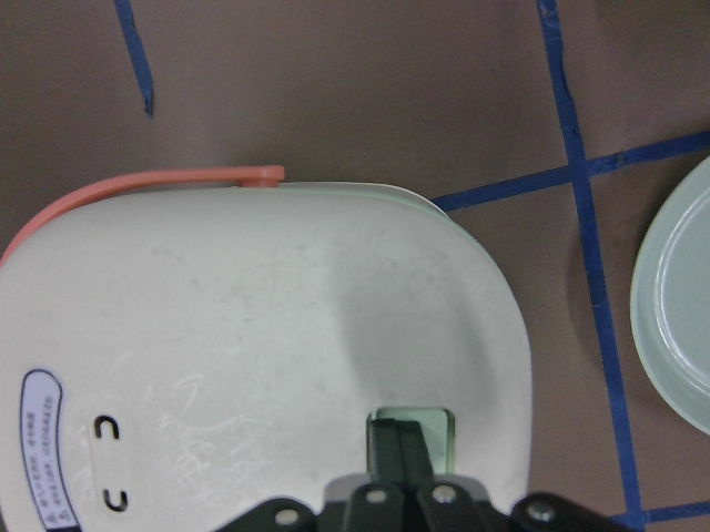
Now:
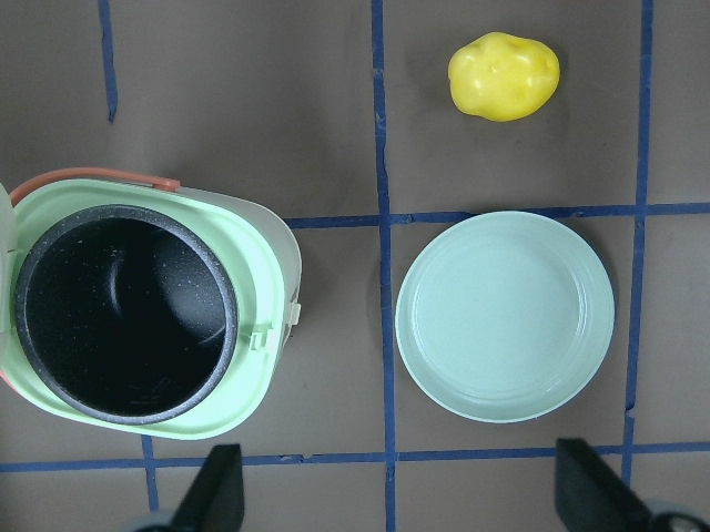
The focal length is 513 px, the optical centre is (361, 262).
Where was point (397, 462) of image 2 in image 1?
[648, 525]
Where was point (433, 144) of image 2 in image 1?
[641, 33]
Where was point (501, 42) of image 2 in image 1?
out of view
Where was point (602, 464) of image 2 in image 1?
on the gripper
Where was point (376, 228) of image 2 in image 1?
[568, 187]
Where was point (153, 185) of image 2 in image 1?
[239, 182]
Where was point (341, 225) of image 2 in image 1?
[511, 193]
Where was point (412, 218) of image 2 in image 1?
[623, 160]
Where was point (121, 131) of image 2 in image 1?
[167, 124]
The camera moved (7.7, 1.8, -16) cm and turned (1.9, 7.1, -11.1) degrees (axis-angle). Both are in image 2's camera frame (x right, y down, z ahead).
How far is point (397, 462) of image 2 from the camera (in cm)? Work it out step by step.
Match in image 1: (648, 525)
Lens distortion: small
Corrected for the turn = (648, 525) rotated by (-1.9, -7.1, 11.1) degrees = (520, 575)
Disparity in x = 520 - 397 = 123 px
Pixels from centre = 520 - 361 = 159 px
Depth = (focal length × move right - pixels from centre × move ahead) / disparity = (513 × 7.7 - 159 × (-16)) / 123 = (3950.1 - (-2544)) / 123 = 6494.1 / 123 = 52.8 cm
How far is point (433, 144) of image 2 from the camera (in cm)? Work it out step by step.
Match in image 1: (641, 33)
Lens distortion: small
Corrected for the turn = (641, 33) rotated by (-1.9, -7.1, 11.1) degrees = (594, 114)
Disparity in x = 594 - 433 = 161 px
Pixels from centre = 594 - 361 = 233 px
Depth = (focal length × move right - pixels from centre × move ahead) / disparity = (513 × 7.7 - 233 × (-16)) / 161 = (3950.1 - (-3728)) / 161 = 7678.1 / 161 = 47.7 cm
